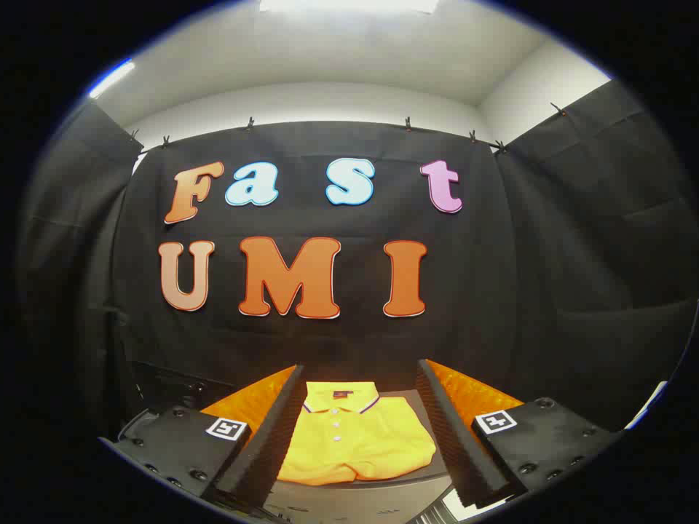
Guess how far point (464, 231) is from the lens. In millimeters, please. It's 890 millimeters away.
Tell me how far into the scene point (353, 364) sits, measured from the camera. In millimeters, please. Its depth is about 804 millimeters.
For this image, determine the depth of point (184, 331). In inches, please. Its depth is about 30.8 inches.
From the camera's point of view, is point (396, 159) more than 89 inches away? no
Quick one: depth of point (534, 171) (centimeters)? The depth is 74.4 centimeters.
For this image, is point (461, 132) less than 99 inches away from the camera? yes
